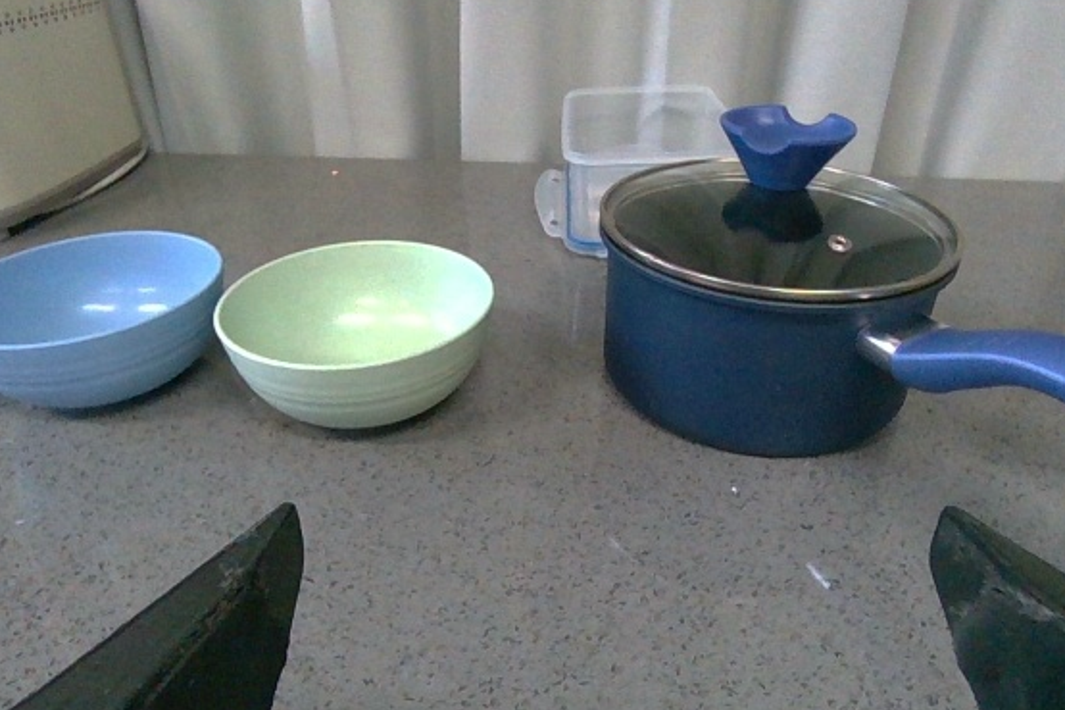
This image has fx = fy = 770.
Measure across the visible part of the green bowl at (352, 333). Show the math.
Physical span ≈ 12.2 cm
Edge pixels: (218, 334), (485, 334)
Span in the image = 485 − 218 = 267 px
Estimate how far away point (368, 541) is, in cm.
30.8
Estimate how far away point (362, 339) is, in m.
0.424
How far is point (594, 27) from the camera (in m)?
0.704
